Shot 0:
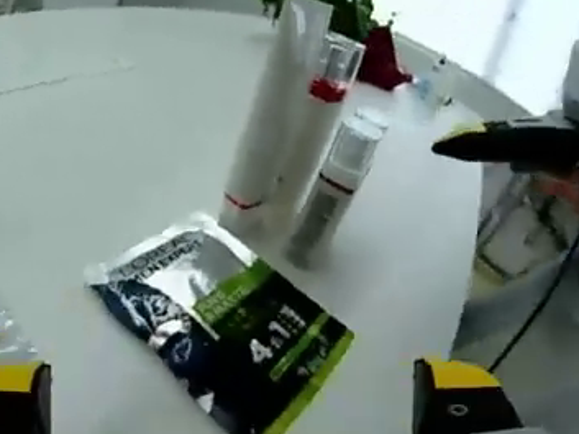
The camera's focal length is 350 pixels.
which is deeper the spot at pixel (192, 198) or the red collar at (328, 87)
the spot at pixel (192, 198)
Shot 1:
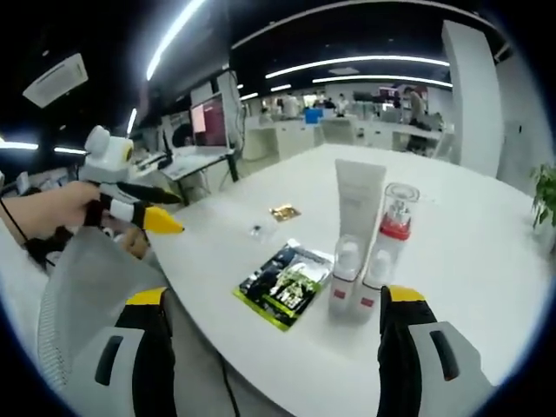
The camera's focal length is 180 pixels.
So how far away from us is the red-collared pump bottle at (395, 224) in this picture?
roughly 0.166 m
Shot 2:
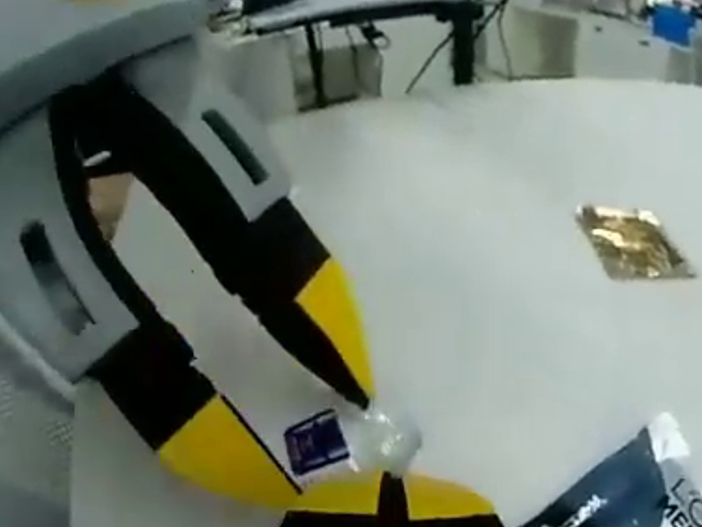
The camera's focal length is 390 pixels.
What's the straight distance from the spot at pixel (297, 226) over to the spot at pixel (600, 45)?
roughly 2.847 m
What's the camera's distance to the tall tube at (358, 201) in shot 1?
roughly 0.197 m
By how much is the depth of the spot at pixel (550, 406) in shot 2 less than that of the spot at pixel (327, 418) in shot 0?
0.063 m
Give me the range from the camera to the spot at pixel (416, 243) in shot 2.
roughly 0.217 m
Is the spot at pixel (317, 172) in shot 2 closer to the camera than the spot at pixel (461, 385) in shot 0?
no
